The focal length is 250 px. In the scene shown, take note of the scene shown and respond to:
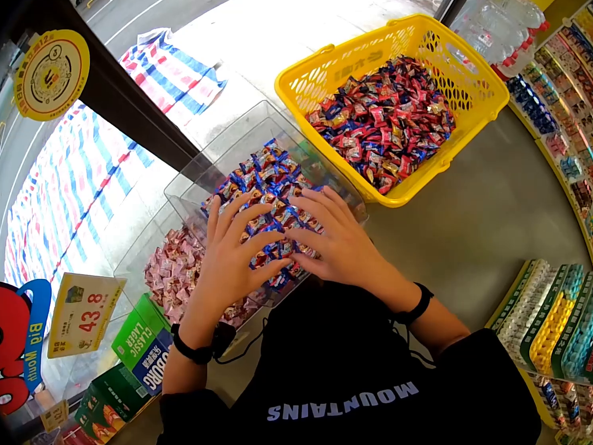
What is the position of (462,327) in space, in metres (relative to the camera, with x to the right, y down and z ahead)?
(0.284, 0.184, 0.325)

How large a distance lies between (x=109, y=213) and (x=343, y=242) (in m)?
2.272

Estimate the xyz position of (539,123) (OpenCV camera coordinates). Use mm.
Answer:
(2761, -1220, 1581)

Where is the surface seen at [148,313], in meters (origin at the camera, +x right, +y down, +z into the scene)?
(-0.435, 0.251, 0.573)

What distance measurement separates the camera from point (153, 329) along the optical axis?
57.4 cm

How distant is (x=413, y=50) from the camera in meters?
0.502

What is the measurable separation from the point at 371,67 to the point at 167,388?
80.0cm

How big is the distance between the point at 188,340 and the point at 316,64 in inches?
20.24

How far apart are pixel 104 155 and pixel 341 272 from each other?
265.1 cm

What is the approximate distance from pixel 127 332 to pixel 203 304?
575 mm

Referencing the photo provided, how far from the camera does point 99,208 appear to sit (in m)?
1.748

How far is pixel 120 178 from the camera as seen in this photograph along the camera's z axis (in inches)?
67.99

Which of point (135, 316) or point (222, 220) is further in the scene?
point (135, 316)

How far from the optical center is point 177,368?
0.976 ft

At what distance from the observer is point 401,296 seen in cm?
32.5

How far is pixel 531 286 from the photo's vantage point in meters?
1.235

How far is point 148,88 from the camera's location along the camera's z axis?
188.7 cm

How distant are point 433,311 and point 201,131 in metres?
1.901

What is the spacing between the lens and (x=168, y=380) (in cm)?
30.1
